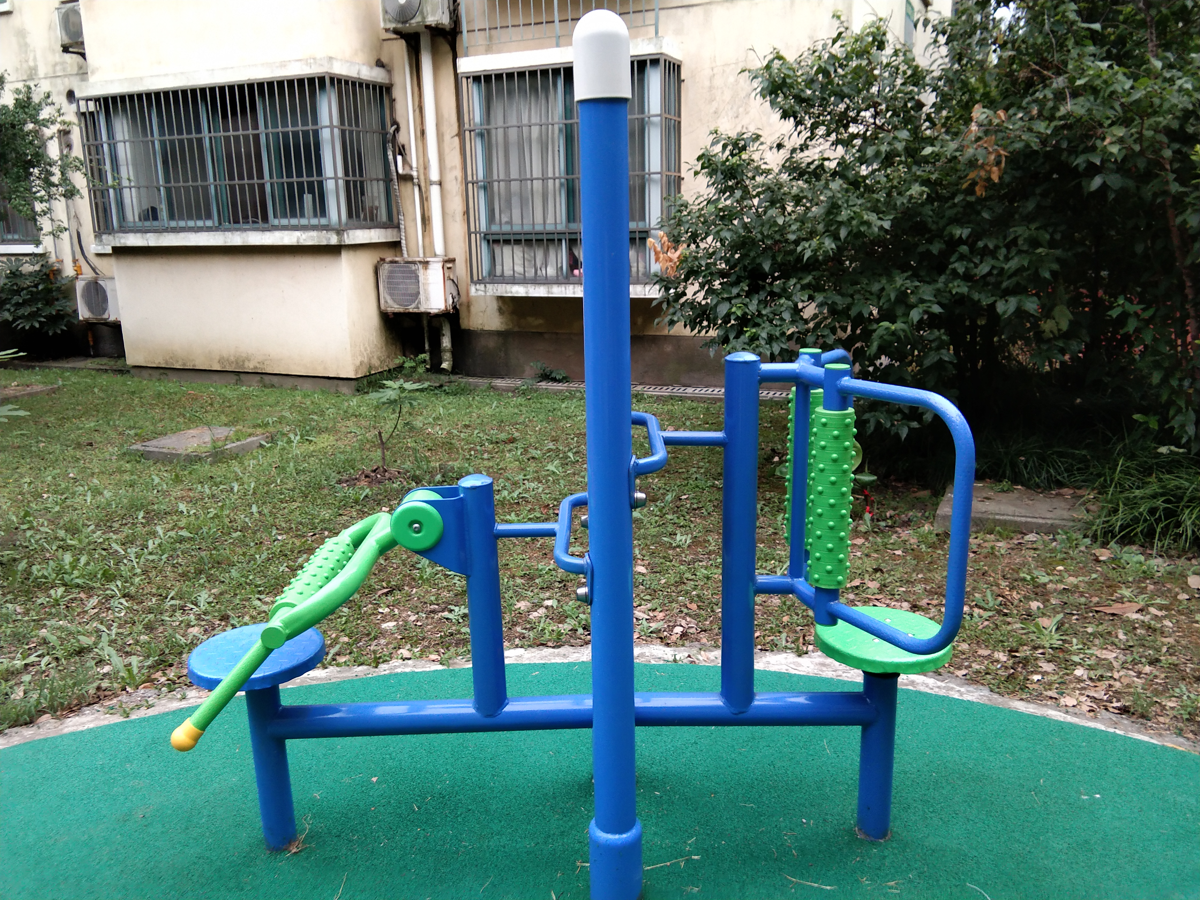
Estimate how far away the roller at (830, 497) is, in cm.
232.2
